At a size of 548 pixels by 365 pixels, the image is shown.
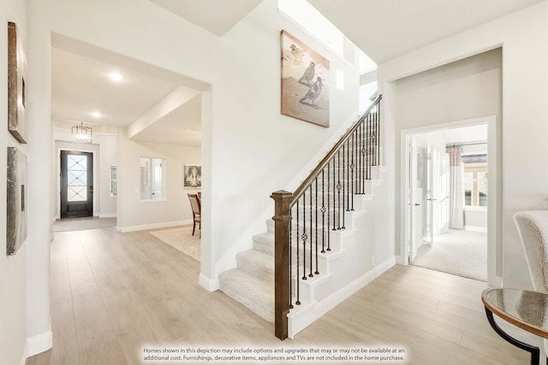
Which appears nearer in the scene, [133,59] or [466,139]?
[133,59]

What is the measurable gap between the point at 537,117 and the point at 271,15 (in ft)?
12.1

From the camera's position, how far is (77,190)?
30.2ft

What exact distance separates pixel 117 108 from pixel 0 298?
4946 mm

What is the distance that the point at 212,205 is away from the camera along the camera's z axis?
2.97 m

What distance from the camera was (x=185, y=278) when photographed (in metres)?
3.34

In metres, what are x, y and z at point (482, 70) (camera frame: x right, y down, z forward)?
(2.76, -1.49, 3.21)

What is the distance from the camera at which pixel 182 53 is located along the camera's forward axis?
106 inches

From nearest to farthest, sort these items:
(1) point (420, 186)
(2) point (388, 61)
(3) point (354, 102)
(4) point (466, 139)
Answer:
(2) point (388, 61) → (1) point (420, 186) → (3) point (354, 102) → (4) point (466, 139)

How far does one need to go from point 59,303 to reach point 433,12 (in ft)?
17.1

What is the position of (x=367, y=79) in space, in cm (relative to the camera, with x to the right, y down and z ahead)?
(318, -349, 822)

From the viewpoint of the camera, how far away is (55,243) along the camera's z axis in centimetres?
530

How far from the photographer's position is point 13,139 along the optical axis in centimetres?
142

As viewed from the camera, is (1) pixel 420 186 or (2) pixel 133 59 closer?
(2) pixel 133 59

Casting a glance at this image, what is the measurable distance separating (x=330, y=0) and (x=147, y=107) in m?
4.04

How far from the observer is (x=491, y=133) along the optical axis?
3.07 meters

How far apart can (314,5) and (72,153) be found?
1031 centimetres

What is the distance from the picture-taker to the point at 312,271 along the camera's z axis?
2541mm

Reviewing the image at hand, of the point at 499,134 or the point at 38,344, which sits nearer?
the point at 38,344

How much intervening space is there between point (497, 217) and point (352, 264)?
1933 mm

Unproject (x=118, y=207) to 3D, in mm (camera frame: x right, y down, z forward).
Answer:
(-4211, 673, 6562)

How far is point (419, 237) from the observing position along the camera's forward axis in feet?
16.2

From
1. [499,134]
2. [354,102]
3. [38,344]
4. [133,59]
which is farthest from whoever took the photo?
[354,102]
